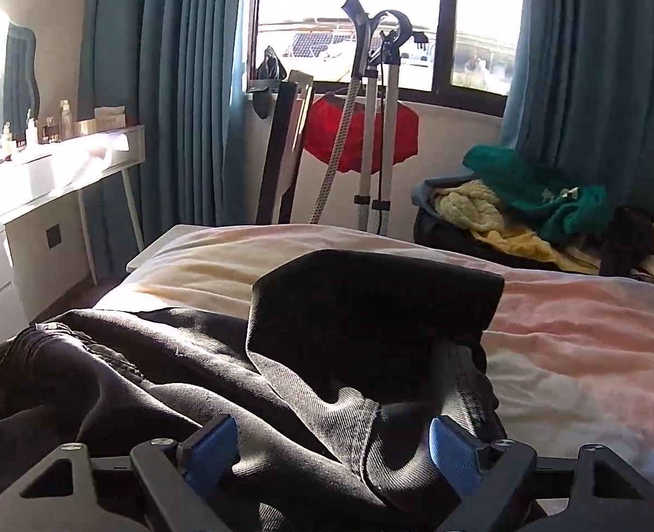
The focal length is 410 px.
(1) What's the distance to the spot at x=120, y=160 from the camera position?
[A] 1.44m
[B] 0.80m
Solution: A
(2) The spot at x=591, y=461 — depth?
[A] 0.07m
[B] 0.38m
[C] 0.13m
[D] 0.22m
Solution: A
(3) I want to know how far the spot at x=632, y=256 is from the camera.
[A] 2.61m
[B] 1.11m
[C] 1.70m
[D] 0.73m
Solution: B
